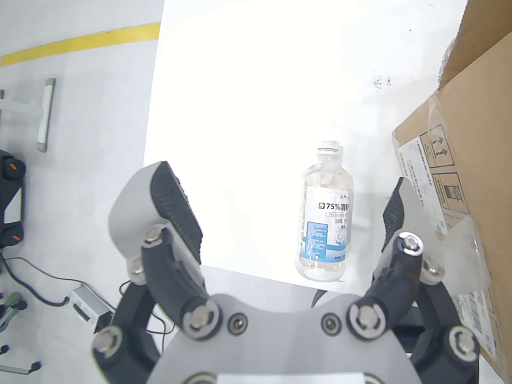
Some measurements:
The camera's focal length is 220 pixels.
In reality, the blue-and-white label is 5.5 cm wide.
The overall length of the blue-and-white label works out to 8.9 cm.
